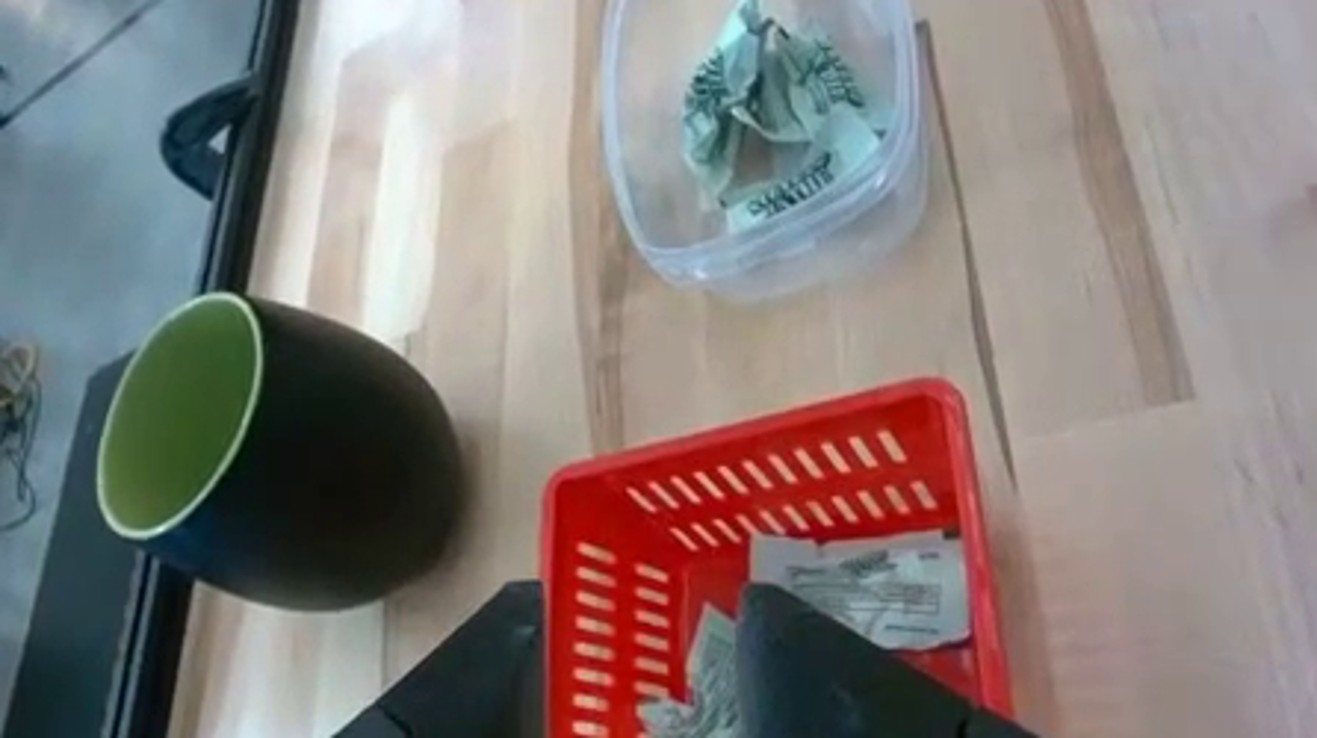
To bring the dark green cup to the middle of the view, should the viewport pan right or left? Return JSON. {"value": "left"}
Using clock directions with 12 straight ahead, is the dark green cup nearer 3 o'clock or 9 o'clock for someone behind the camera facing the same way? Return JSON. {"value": "9 o'clock"}
